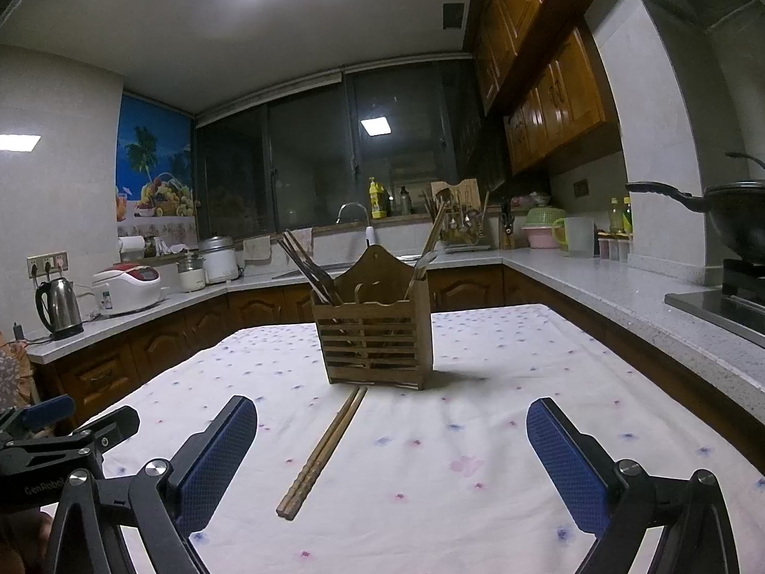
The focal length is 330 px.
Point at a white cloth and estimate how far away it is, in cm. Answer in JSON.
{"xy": [434, 517], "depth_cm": 19.4}
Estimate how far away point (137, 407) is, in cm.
37.5
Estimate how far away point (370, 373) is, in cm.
42.2
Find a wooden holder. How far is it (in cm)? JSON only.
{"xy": [381, 341], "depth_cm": 40.6}
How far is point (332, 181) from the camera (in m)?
2.108
